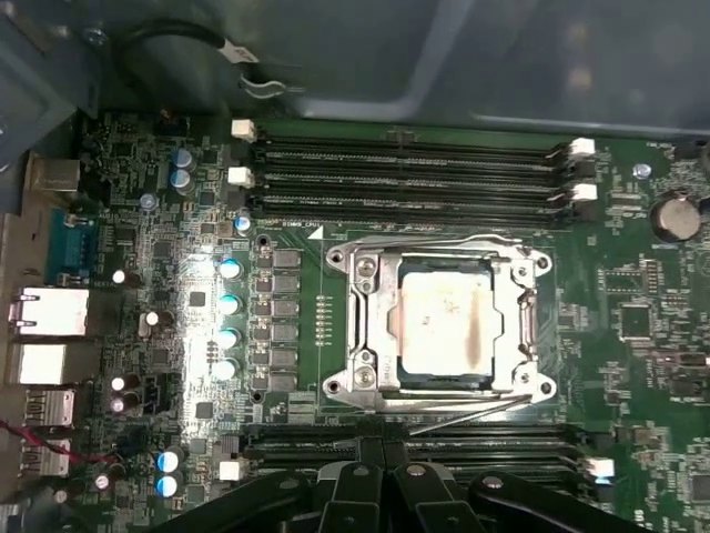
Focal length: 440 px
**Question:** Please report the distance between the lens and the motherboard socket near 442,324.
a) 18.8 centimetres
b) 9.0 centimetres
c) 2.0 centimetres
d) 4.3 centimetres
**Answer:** a

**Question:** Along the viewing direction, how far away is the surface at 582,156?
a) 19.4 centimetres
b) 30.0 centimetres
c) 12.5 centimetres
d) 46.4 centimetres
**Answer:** a

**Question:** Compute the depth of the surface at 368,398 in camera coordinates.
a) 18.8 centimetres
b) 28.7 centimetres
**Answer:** a

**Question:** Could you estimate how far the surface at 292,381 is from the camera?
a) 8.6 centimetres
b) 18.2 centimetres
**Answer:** b

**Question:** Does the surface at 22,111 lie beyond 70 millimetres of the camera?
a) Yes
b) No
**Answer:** a

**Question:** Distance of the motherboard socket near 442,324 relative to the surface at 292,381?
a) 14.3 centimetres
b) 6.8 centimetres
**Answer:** b

